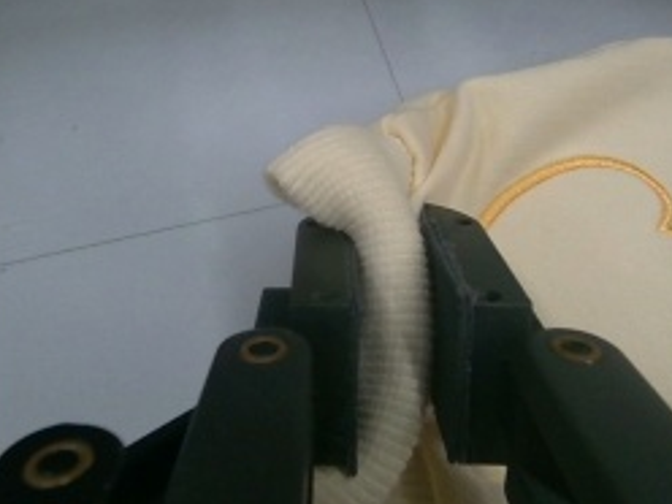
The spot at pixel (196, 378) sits 5.0 in from the camera.
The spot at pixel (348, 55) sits 6.3 in from the camera.
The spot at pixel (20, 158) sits 5.7 in from the camera.
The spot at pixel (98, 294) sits 5.2 in from the camera.
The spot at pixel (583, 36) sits 6.5 in from the camera.
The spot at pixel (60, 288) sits 5.2 in from the camera.
